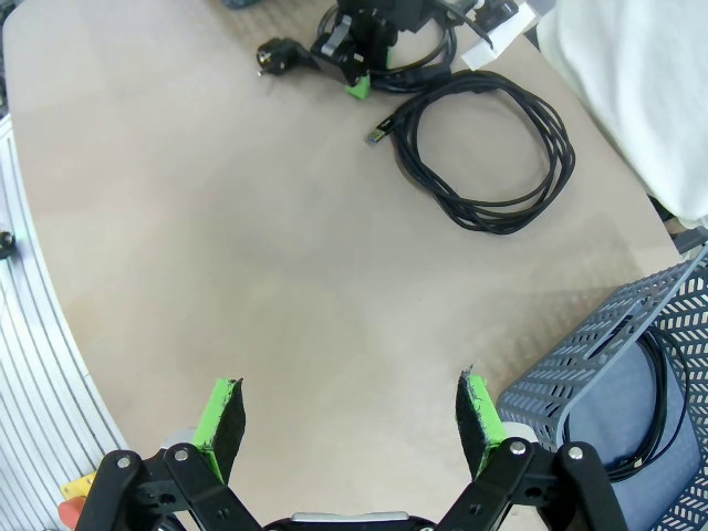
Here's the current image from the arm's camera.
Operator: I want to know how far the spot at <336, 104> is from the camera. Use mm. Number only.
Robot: 365
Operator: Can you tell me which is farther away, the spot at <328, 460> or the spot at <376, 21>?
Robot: spot at <328, 460>
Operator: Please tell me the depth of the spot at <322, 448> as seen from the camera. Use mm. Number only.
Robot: 313
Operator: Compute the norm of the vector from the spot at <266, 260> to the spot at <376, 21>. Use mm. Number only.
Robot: 213
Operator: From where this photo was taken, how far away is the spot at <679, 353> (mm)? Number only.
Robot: 310
